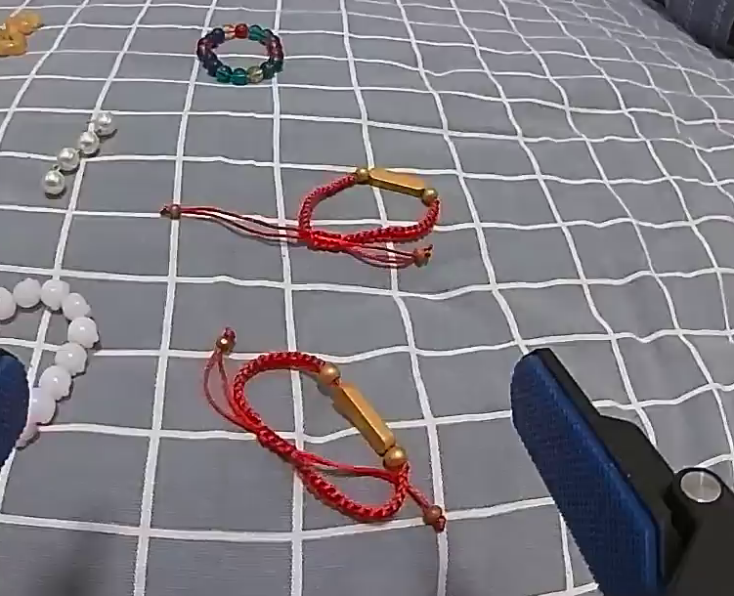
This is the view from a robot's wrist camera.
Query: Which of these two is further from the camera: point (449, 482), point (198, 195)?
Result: point (198, 195)
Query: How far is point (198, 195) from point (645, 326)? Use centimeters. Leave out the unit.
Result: 22.5
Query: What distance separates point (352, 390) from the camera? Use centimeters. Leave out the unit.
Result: 21.4
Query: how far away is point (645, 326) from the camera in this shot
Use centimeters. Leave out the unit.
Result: 27.4
